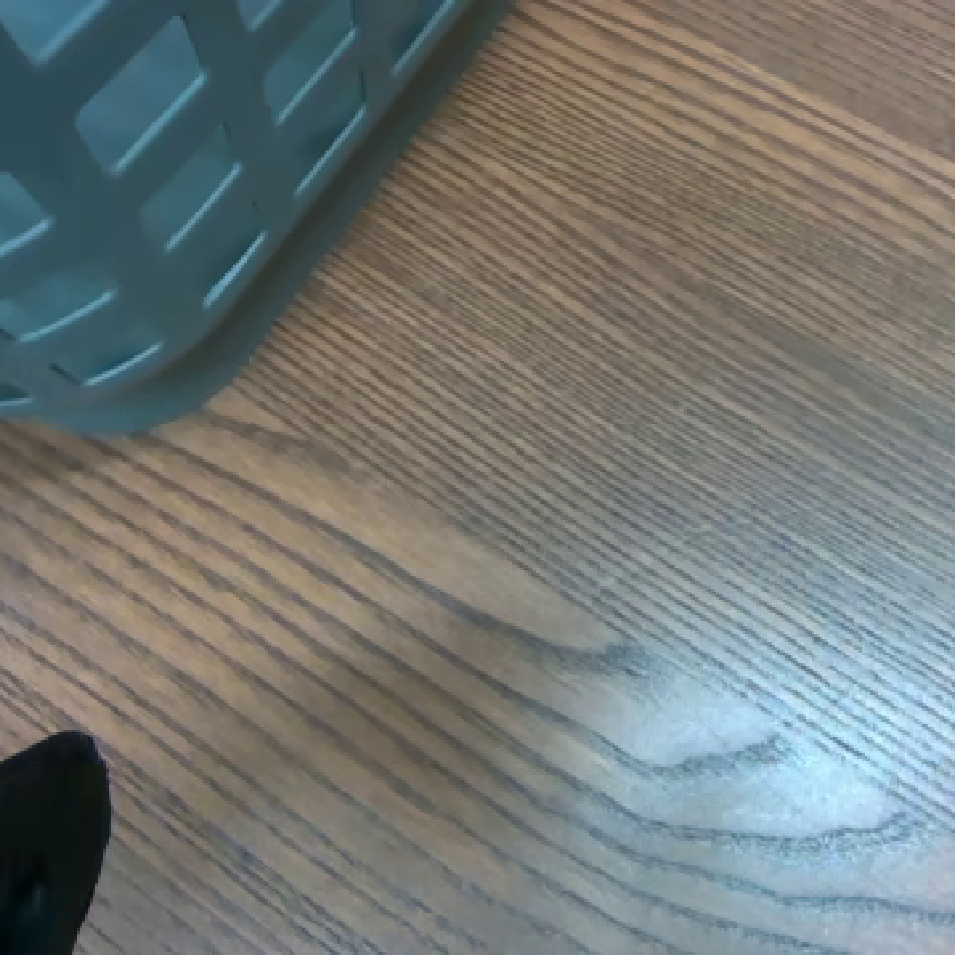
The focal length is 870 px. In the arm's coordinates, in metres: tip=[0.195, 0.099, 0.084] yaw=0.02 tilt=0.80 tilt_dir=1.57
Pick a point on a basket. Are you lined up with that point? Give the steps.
Basket: pixel (6, 287)
Spot straight below the gripper: (535, 787)
Offset right in the image ≈ -0.081 m
Offset up in the image ≈ 0.070 m
Image right, in the arm's axes = (cos(yaw), sin(yaw)) = (cos(0.02), sin(0.02)) = (1.000, 0.020)
Image up, in the arm's axes = (-sin(yaw), cos(yaw)) = (-0.020, 1.000)
Move = offset right × image right + offset up × image up = -0.081 × (1.000, 0.020) + 0.070 × (-0.020, 1.000) = (-0.082, 0.068) m
Goal = tip + move = (0.195, 0.099) + (-0.082, 0.068) = (0.113, 0.167) m
Distance to move = √((-0.082)² + 0.068²) = 0.107 m
Lined up (within 0.02 m)? 0.107 ≥ 0.02, so no
